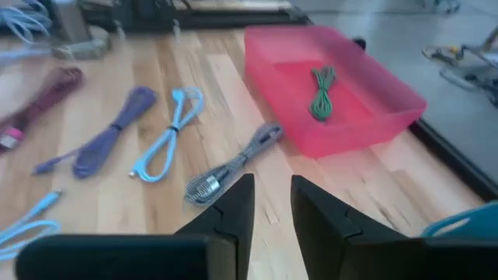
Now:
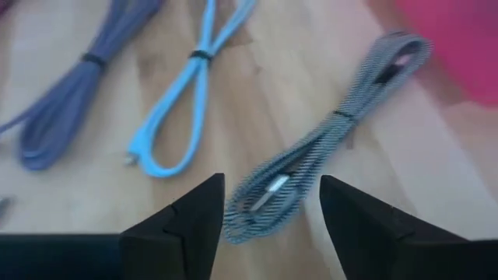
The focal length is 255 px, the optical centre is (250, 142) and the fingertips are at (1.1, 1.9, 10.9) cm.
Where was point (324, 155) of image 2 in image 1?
[232, 169]
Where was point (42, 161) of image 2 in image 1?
[86, 172]
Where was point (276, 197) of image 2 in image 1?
[208, 184]
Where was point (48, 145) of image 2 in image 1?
[91, 165]
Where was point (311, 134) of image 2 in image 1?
[225, 163]
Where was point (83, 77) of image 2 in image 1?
[111, 134]
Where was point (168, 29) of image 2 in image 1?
[155, 115]
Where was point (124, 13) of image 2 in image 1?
[132, 106]
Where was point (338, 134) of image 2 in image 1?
[238, 163]
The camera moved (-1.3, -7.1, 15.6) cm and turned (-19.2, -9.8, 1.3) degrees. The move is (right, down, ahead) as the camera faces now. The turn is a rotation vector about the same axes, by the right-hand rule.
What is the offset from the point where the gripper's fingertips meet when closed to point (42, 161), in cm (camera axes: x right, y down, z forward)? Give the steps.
Match in image 1: (86, 172)
Lens distortion: small
With the camera's turn undone = (86, 172) rotated by (19.2, 9.8, -1.3) degrees = (140, 89)
Shift in x = 140 - 42 = 98 px
Pixels from centre = 140 - 250 = -110 px
Depth = (focal length × move right - pixels from centre × move ahead) / shift = (255 × (-1.3) - (-110) × 15.6) / 98 = (-331.5 - (-1716)) / 98 = 1384.5 / 98 = 14.1 cm
Right of the camera = (x - centre x) × depth / focal length = (42 - 250) × 14.1 / 255 = -11.5 cm
Down from the camera = (y - centre y) × depth / focal length = (161 - 142) × 14.1 / 255 = 1.1 cm
Offset = (right, down, depth) - fingertips = (-11.5, 1.1, 14.1) - (1.1, 1.9, 10.9) = (-12.6, -0.8, 3.2) cm
Between the fingers? no
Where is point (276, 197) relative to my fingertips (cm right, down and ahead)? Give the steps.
Match in image 1: (208, 184)
Lens distortion: small
With the camera's turn undone = (208, 184) rotated by (19.2, 9.8, -1.3) degrees = (252, 98)
Shift in y = 98 - 197 = -99 px
Pixels from centre = 98 - 142 = -44 px
Depth = (focal length × move down - pixels from centre × move ahead) / shift = (255 × (-7.1) - (-44) × 15.6) / (-99) = (-1810.5 - (-686.4)) / (-99) = -1124.1 / (-99) = 11.4 cm
Right of the camera = (x - centre x) × depth / focal length = (276 - 250) × 11.4 / 255 = 1.2 cm
Down from the camera = (y - centre y) × depth / focal length = (197 - 142) × 11.4 / 255 = 2.5 cm
Offset = (right, down, depth) - fingertips = (1.2, 2.5, 11.4) - (1.1, 1.9, 10.9) = (0.1, 0.6, 0.5) cm
Between the fingers? yes
